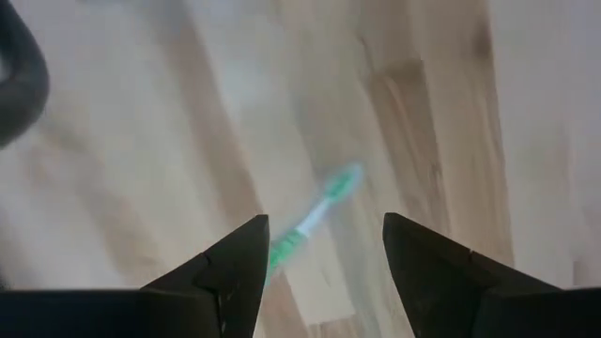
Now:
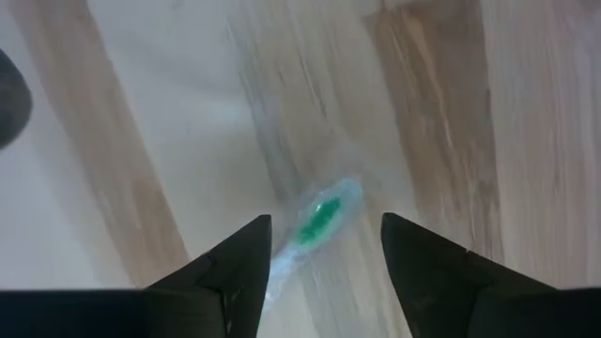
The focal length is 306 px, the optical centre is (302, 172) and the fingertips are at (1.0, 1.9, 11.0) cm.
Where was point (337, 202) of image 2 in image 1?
[348, 176]
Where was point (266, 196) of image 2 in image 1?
[307, 171]
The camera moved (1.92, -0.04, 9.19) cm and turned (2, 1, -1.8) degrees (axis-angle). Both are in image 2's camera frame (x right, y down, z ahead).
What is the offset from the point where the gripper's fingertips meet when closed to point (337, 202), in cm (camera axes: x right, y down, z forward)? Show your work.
Same point in image 1: (348, 176)
Lens distortion: small
Corrected for the turn = (348, 176) rotated by (-2, -1, 1.8) degrees = (342, 188)
Shift in y = 188 - 202 = -14 px
Pixels from centre = 188 - 172 = 16 px
Depth = (focal length * move down - pixels from centre * move ahead) / shift = (306 * (-0.04) - 16 * 9.19) / (-14) = (-12.24 - 147.04) / (-14) = -159.28 / (-14) = 11.4 cm
Right of the camera = (x - centre x) * depth / focal length = (337 - 302) * 11.4 / 306 = 1.3 cm
Down from the camera = (y - centre y) * depth / focal length = (202 - 172) * 11.4 / 306 = 1.1 cm
From the fingertips = (right, down, depth) - fingertips = (1.3, 1.1, 11.4) - (1.0, 1.9, 11.0) = (0.3, -0.8, 0.4) cm
Would the fingertips close on that exact spot? maybe
